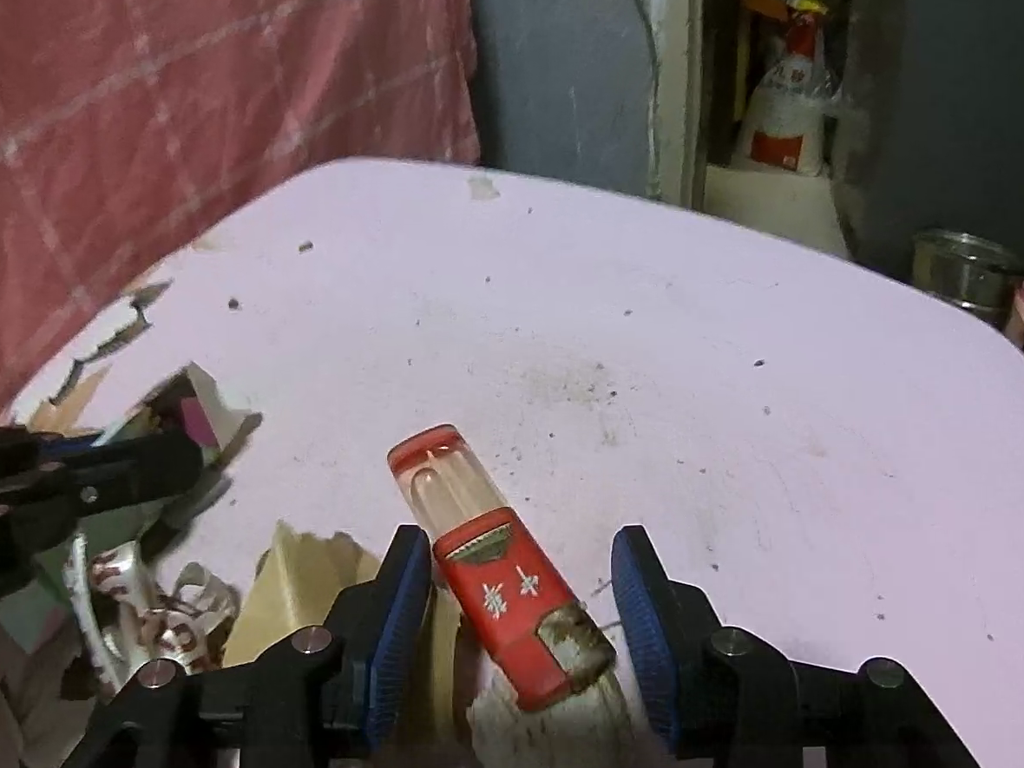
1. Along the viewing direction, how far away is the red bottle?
10.2 cm.
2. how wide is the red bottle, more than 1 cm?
Yes.
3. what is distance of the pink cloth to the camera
23.1 cm.
